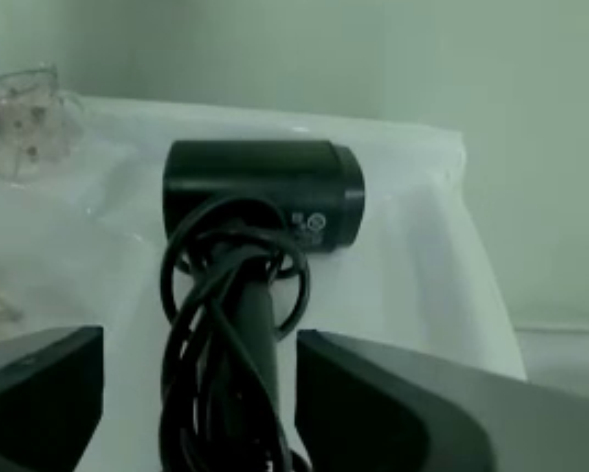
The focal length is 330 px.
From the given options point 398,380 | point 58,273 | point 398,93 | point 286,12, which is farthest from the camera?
point 398,93

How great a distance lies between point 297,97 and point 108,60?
0.915 feet

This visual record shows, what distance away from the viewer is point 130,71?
1.272ft

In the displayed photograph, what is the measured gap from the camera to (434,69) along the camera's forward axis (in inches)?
13.93

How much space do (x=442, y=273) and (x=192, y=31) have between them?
372 mm

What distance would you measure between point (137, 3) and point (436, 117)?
0.405m

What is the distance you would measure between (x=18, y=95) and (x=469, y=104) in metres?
0.472

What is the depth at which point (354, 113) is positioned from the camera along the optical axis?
398 millimetres

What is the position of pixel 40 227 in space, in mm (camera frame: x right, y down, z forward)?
(-215, 1, 235)

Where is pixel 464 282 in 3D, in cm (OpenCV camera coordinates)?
(10.6, 3.1, 21.1)

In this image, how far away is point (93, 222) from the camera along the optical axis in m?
0.225

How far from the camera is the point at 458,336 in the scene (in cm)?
19.4

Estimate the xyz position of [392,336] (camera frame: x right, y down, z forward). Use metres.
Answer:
(0.058, 0.059, 0.201)

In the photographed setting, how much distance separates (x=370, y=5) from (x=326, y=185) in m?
0.258

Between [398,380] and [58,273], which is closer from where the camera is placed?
[398,380]

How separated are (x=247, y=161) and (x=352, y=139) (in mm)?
126

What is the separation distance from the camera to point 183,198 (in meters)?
0.168

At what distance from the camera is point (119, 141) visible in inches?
10.71

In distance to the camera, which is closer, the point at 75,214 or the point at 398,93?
the point at 75,214

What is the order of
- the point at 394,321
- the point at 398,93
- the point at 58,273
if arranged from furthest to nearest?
the point at 398,93 > the point at 58,273 > the point at 394,321

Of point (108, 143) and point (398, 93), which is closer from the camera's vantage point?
point (108, 143)

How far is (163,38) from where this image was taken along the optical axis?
35.4cm

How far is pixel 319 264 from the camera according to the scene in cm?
23.3
